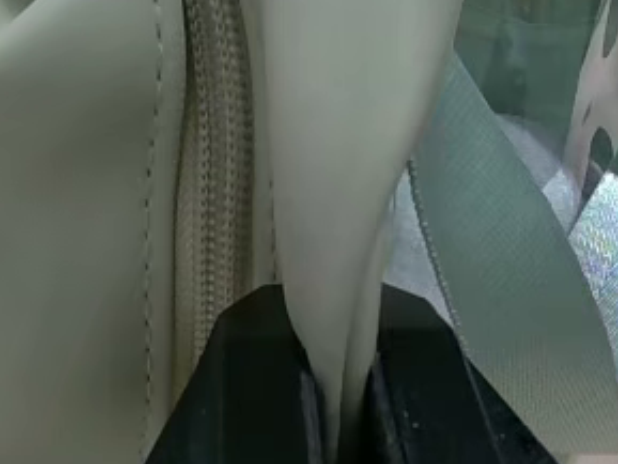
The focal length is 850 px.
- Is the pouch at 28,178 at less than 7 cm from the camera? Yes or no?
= No.
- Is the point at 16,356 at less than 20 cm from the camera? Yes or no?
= Yes.
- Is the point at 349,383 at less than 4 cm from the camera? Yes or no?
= No.
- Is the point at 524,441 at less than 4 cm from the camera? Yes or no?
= No.
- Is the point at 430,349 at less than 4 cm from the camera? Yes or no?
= No.
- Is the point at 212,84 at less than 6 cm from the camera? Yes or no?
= No.
